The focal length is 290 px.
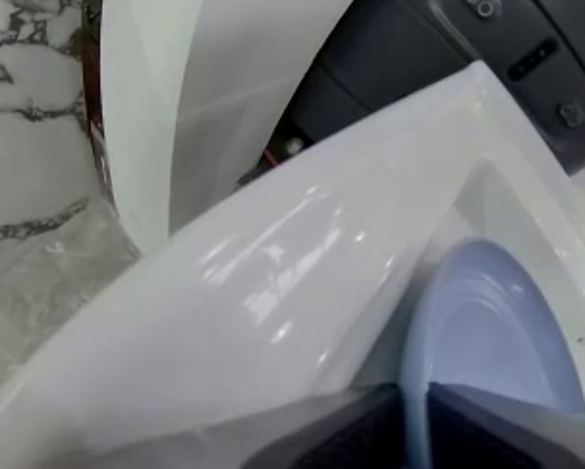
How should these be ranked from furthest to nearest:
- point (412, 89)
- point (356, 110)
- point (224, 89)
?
point (356, 110) → point (412, 89) → point (224, 89)

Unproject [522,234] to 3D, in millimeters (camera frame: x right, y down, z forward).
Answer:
(221, -2, 223)

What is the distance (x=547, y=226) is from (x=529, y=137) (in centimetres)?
10.8

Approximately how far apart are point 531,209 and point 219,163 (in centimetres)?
47.7

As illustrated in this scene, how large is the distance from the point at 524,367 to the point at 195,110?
1.427 feet

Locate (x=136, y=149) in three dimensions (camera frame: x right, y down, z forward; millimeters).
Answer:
(-239, -124, 440)

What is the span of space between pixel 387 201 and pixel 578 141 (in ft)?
1.61

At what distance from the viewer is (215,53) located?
0.947 ft

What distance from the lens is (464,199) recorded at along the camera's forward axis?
241 mm

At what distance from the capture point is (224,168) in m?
0.56

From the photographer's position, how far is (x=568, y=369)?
0.16m

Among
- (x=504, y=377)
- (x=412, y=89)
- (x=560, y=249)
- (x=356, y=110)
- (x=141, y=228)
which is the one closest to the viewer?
(x=504, y=377)

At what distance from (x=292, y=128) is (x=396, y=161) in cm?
49.9

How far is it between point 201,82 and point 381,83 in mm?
281

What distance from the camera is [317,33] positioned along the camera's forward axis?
38.0cm

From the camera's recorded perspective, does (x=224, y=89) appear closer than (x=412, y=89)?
Yes

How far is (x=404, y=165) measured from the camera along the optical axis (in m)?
0.13

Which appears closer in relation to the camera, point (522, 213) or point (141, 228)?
point (522, 213)

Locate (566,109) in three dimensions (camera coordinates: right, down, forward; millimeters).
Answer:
(407, -212, 299)

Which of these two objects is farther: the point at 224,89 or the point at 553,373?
the point at 224,89

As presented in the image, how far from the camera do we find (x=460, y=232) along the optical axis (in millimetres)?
238

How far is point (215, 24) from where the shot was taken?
25.2 cm

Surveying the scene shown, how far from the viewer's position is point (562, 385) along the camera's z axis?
159 millimetres
